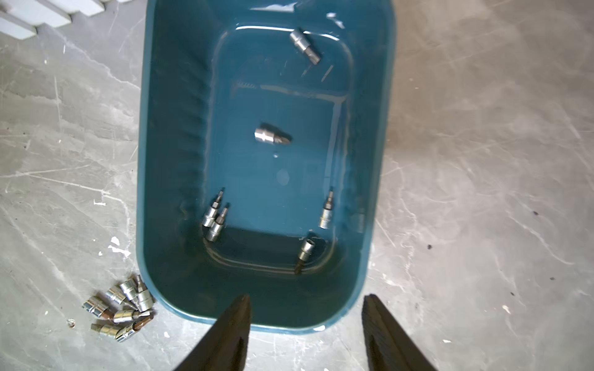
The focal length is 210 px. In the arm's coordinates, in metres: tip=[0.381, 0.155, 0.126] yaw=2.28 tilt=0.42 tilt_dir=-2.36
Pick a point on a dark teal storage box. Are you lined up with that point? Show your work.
Dark teal storage box: pixel (227, 76)
Where the gripper would land: (306, 234)
Gap right in the image ≈ -0.077 m
Gap up in the image ≈ 0.142 m
Image right, in the arm's axes = (cos(yaw), sin(yaw)) = (cos(2.28), sin(2.28)) = (-0.651, 0.759)
Image up, in the arm's axes = (-sin(yaw), cos(yaw)) = (-0.759, -0.651)
Move = gap right · image right + gap up · image up = -0.077 · (-0.651, 0.759) + 0.142 · (-0.759, -0.651) = (-0.058, -0.151) m
Target = tip + move = (0.381, 0.155) + (-0.058, -0.151) = (0.323, 0.004) m
Length of the move = √((-0.058)² + (-0.151)²) = 0.162 m
Lined up (within 0.02 m)? 0.162 ≥ 0.02, so no
